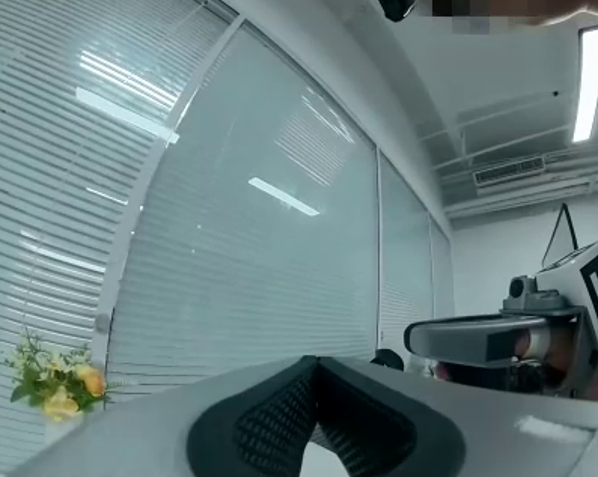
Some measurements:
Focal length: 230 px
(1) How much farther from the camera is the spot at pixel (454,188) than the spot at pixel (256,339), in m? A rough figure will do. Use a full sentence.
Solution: Measured from the camera, the spot at pixel (454,188) sits behind the spot at pixel (256,339) by 2.3 m.
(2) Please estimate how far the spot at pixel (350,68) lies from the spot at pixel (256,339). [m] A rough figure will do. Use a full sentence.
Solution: The estimated distance from the spot at pixel (256,339) to the spot at pixel (350,68) is 1.9 m.
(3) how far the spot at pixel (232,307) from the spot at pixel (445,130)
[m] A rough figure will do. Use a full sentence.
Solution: The real-world distance between the spot at pixel (232,307) and the spot at pixel (445,130) is approximately 3.0 m.
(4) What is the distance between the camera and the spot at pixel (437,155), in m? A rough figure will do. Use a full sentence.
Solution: The camera's distance to the spot at pixel (437,155) comes out to 2.8 m.
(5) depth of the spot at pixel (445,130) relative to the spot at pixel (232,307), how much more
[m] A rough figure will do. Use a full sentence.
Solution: Subtracting the depth of the spot at pixel (232,307) from that of the spot at pixel (445,130) gives 1.7 m.
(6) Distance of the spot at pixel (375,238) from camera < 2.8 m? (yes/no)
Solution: yes
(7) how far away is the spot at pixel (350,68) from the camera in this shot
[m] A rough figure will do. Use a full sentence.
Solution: Measured from the camera, the spot at pixel (350,68) is 1.5 m away.
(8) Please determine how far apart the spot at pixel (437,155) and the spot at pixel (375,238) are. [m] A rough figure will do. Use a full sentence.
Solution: As the crow flies, the spot at pixel (437,155) to the spot at pixel (375,238) is 2.5 m.
